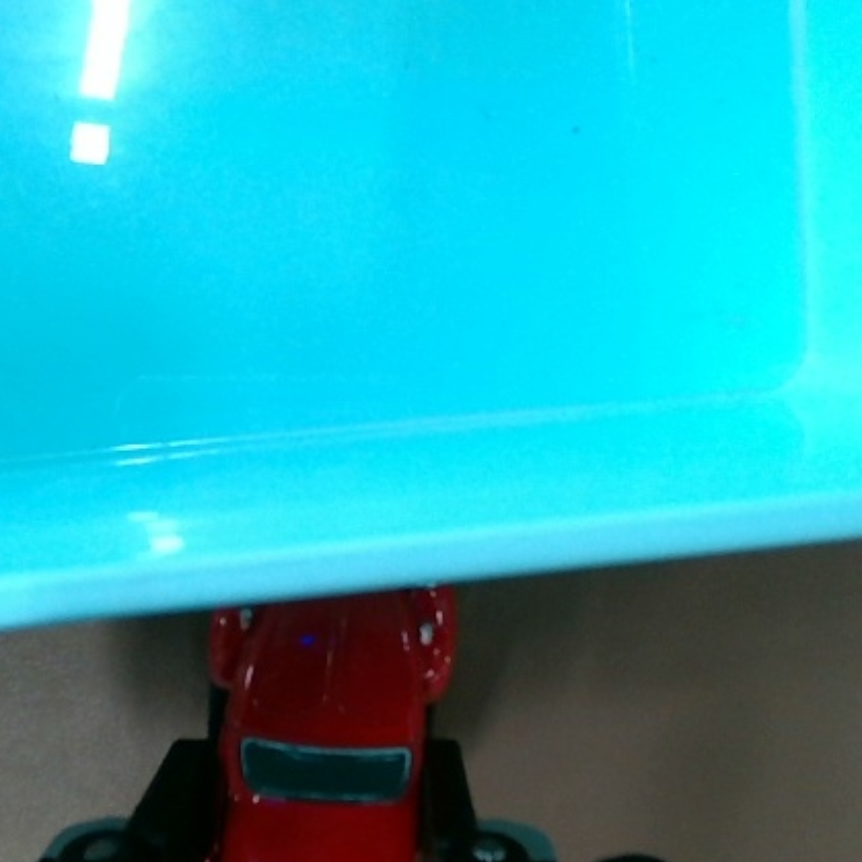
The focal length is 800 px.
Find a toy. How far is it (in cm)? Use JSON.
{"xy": [324, 823], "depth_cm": 13.5}
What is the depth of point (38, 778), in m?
0.174
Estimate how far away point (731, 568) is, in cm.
18.7
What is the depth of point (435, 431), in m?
0.175
